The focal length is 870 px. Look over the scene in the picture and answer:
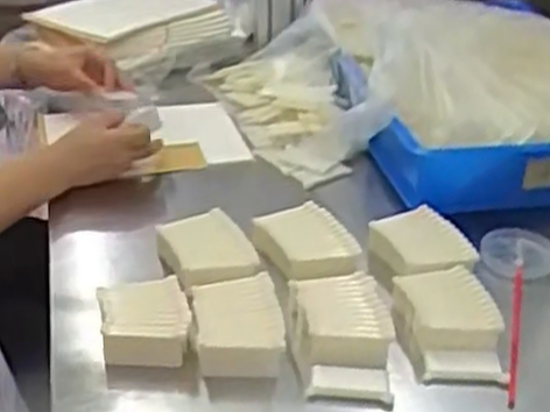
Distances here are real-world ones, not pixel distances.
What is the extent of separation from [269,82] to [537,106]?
478mm

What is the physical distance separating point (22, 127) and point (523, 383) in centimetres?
104.1

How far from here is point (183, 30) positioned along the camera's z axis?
1634 mm

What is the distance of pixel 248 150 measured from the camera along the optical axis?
4.007ft

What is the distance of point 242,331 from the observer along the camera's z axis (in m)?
0.827

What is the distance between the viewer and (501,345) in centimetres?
82.7

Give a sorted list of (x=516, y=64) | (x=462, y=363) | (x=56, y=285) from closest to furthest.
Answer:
(x=462, y=363) → (x=56, y=285) → (x=516, y=64)

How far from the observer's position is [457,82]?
110.7 cm

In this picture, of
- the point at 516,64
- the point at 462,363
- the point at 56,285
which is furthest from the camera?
the point at 516,64

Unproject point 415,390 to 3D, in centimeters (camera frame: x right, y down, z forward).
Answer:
(13.2, 17.4, 81.4)

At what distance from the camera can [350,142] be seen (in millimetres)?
1163

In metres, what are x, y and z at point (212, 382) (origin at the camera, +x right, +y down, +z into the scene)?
(-0.059, 0.167, 0.828)

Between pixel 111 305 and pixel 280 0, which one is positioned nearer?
pixel 111 305

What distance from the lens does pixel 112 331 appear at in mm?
809

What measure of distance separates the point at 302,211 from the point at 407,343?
0.233 metres

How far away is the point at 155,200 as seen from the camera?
1208mm

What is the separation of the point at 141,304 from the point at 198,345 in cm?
8.0

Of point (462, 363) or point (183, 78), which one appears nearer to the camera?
point (462, 363)

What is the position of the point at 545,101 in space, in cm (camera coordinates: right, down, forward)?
(33.8, -13.0, 107.2)

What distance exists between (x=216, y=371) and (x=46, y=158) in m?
0.384

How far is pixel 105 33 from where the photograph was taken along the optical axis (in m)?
1.552

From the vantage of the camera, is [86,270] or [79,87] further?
[79,87]

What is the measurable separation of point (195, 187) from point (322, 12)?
0.359m
